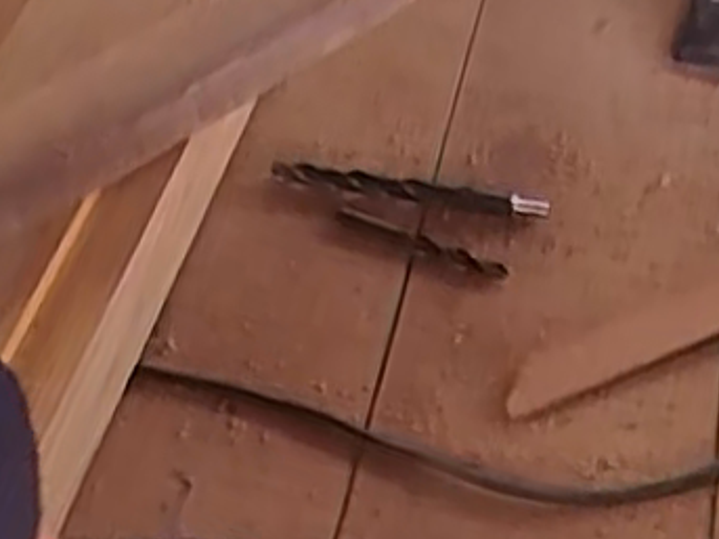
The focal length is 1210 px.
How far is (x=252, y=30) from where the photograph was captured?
27.79 inches

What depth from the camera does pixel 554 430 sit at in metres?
0.674

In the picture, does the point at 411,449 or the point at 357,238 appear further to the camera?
the point at 357,238

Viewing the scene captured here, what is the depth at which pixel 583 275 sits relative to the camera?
0.724 meters

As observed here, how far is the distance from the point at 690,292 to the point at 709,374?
0.174ft

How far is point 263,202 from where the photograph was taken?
775 millimetres

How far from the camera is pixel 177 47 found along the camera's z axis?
716 millimetres

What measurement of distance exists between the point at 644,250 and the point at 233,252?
0.829 feet

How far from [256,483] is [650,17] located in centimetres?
41.8

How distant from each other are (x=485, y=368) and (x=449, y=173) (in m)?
0.146

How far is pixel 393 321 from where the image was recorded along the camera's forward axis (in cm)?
72.0

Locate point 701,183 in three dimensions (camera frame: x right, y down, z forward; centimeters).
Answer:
(21.5, -5.4, 74.8)

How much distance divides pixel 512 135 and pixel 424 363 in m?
0.167

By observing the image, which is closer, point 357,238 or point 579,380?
point 579,380

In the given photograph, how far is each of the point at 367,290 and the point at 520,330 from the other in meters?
0.097

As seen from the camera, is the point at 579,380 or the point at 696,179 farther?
the point at 696,179

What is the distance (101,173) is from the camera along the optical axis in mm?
675

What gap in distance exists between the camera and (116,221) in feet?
2.467

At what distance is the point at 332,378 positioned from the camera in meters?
0.707

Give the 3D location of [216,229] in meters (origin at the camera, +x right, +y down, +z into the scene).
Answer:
(-0.089, -0.026, 0.771)

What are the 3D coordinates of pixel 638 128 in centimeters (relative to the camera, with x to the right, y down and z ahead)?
(18.0, -9.0, 76.5)
